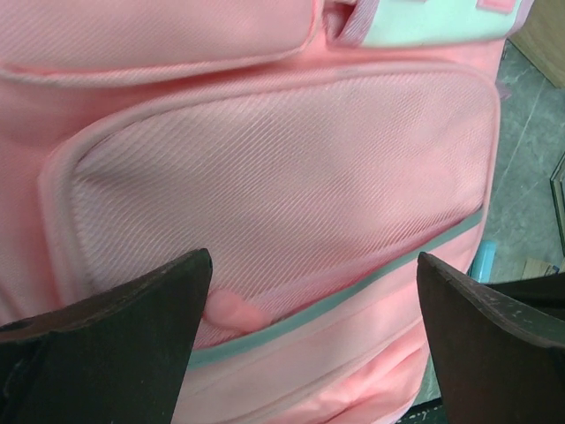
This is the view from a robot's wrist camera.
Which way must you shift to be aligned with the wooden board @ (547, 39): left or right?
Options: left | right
right

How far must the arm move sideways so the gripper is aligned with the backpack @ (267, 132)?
1.6 centimeters left

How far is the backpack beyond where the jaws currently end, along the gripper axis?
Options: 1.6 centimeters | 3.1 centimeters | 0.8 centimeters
3.1 centimeters

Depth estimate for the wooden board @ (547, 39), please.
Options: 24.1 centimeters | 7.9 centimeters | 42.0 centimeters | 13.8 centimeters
42.0 centimeters

